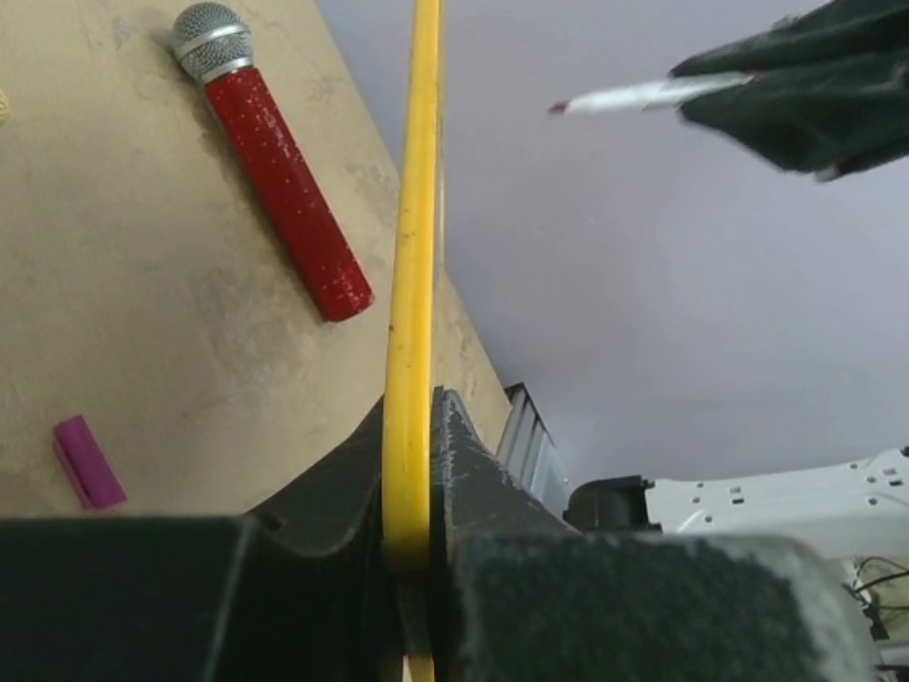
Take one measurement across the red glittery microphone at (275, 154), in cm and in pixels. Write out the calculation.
Actual span ≈ 22.5 cm
Edges: (192, 7), (362, 309)
Span in pixels = sqrt((362 - 192)^2 + (309 - 7)^2) = 347 px
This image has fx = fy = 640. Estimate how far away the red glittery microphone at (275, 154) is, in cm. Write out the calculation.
Distance = focal length * actual span / span in pixels = 640 * 22.5 / 347 = 41.5 cm
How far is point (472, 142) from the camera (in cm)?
72.1
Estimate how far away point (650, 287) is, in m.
0.73
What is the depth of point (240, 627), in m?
0.03
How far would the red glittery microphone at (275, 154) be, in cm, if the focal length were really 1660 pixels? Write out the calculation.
Distance = focal length * actual span / span in pixels = 1660 * 22.5 / 347 = 107.6 cm
